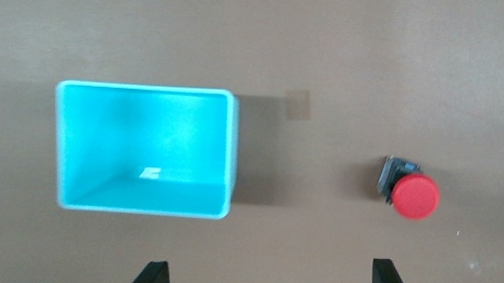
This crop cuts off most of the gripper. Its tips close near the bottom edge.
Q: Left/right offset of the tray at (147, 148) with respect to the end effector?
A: left 5.6 inches
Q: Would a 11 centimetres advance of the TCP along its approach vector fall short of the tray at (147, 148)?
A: yes
